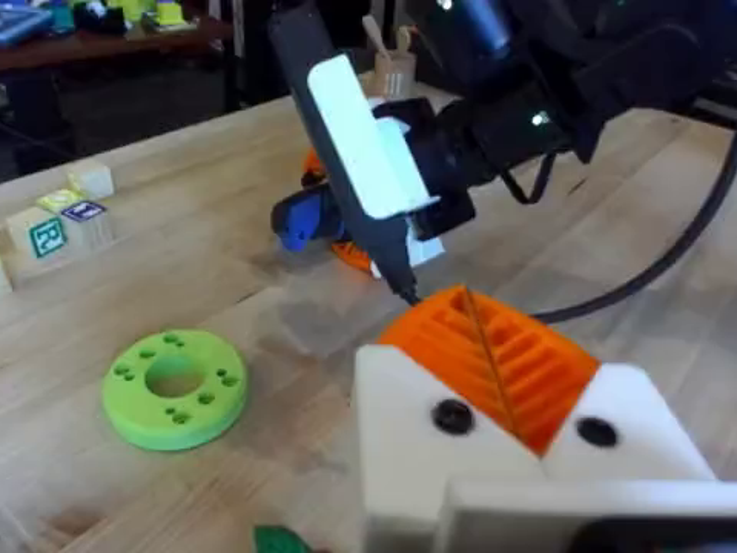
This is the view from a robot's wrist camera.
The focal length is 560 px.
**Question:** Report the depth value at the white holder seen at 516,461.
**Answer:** 10.8 centimetres.

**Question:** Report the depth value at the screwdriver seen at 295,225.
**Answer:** 47.6 centimetres.

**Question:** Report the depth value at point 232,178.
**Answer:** 61.1 centimetres.

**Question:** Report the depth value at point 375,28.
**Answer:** 81.6 centimetres.

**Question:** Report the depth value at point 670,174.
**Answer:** 71.2 centimetres.

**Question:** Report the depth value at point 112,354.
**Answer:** 38.9 centimetres.

